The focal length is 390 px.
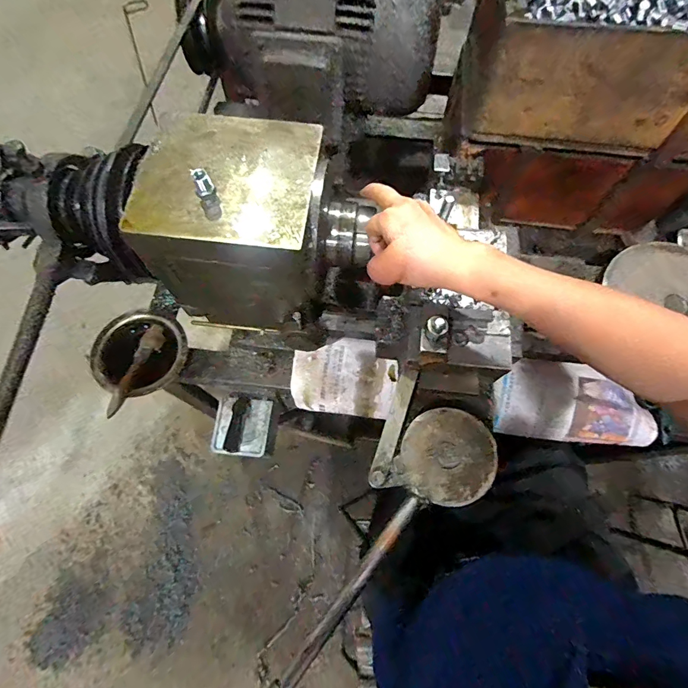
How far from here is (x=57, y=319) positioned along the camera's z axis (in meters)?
1.340

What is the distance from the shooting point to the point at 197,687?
1.082m

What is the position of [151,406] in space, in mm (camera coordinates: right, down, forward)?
(-649, 210, 1333)

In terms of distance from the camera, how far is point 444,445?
422 millimetres

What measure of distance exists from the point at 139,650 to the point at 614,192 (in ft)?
5.157

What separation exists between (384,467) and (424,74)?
55.5cm

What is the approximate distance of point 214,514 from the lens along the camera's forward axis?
1.205 meters

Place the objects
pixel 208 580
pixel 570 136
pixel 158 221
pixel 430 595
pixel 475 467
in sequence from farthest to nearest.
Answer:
pixel 208 580 → pixel 570 136 → pixel 430 595 → pixel 475 467 → pixel 158 221

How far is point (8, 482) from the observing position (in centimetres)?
120.9

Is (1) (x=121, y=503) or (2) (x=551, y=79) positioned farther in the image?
(1) (x=121, y=503)

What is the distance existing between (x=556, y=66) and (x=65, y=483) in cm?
154.5

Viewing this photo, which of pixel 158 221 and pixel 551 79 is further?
pixel 551 79

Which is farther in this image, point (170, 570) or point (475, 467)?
point (170, 570)

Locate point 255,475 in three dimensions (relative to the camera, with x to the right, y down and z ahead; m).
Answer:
(-0.280, 0.415, 1.245)

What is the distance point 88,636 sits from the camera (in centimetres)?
110.4

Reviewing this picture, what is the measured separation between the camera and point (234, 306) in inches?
24.39

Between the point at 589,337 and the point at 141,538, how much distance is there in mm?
1344

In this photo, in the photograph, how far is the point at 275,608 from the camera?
3.713 feet

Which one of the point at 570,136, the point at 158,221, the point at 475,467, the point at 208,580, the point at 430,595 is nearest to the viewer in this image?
the point at 158,221

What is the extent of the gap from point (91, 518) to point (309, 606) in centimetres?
72.0

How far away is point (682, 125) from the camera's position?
513mm

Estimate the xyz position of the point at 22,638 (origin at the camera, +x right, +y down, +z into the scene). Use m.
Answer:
(-0.854, 0.783, 1.047)

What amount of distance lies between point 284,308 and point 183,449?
91.6cm
